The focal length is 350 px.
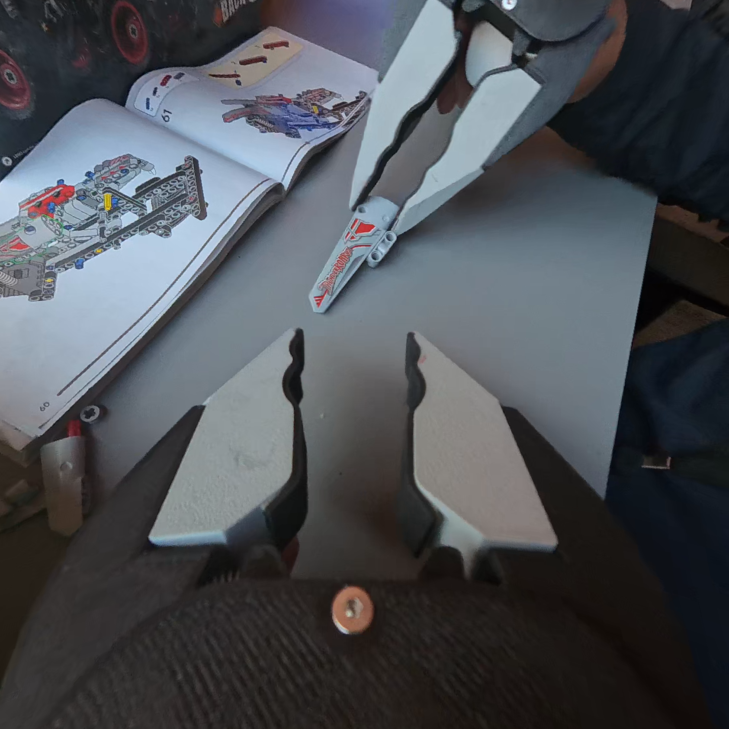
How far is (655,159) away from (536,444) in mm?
313

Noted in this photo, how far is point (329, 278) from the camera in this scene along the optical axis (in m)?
0.199

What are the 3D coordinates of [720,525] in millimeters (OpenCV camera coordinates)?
(185, 84, 186)

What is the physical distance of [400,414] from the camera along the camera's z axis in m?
0.178

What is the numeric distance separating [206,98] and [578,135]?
275 millimetres

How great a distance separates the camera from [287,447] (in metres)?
0.080

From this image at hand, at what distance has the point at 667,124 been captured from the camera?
0.827 feet

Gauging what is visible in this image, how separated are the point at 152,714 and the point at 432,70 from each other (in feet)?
0.789

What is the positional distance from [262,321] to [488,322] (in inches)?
5.25

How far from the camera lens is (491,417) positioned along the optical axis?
90 mm

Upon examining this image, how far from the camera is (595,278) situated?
0.249 metres

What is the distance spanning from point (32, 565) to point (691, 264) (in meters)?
0.585

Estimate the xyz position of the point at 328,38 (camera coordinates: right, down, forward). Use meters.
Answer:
(-0.036, -0.314, 0.336)

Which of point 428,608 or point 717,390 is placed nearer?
point 428,608

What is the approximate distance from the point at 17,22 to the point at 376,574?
12.19 inches

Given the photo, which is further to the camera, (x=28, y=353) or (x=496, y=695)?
(x=28, y=353)

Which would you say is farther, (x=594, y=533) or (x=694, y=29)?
(x=694, y=29)

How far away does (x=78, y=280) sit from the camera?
0.562ft

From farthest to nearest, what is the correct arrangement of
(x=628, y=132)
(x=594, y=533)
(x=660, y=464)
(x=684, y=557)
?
(x=628, y=132)
(x=660, y=464)
(x=684, y=557)
(x=594, y=533)

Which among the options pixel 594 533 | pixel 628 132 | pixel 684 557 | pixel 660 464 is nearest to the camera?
pixel 594 533

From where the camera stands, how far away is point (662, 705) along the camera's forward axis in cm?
4.5

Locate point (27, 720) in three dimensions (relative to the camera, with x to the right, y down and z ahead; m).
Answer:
(-0.042, 0.044, 0.042)

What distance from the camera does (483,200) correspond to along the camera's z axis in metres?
0.266
